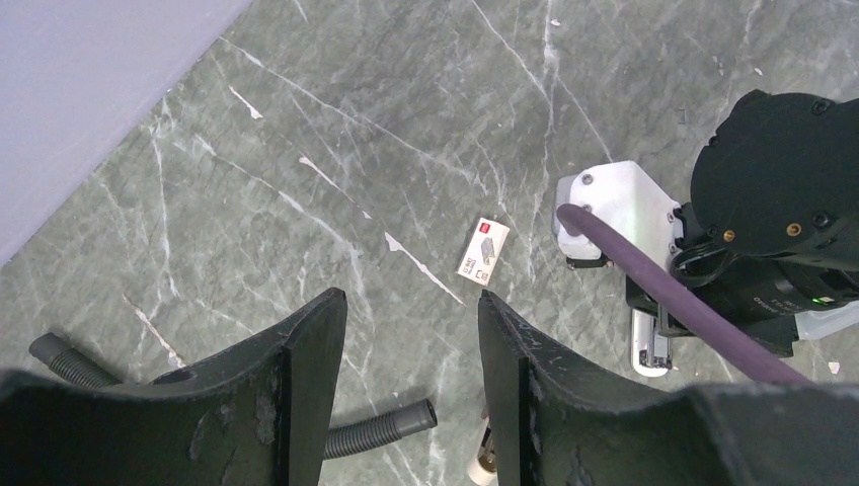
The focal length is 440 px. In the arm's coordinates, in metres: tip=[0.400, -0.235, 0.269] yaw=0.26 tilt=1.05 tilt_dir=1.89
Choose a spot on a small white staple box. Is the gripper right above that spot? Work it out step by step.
Small white staple box: pixel (478, 262)
Where the gripper would land: (450, 310)
Error right in the picture ~ 0.025 m
Error up in the picture ~ 0.041 m
Picture right, in the arm's axes = (cos(yaw), sin(yaw)) = (cos(0.26), sin(0.26)) = (0.966, 0.257)
Picture up, in the arm's axes = (-sin(yaw), cos(yaw)) = (-0.257, 0.966)
Move = error right * picture right + error up * picture up = 0.025 * (0.966, 0.257) + 0.041 * (-0.257, 0.966) = (0.014, 0.046) m
Goal = tip + move = (0.400, -0.235) + (0.014, 0.046) = (0.414, -0.189) m
Length of the move = sqrt(0.014**2 + 0.046**2) = 0.048 m
Lined up (within 0.02 m)? 0.048 >= 0.02, so no
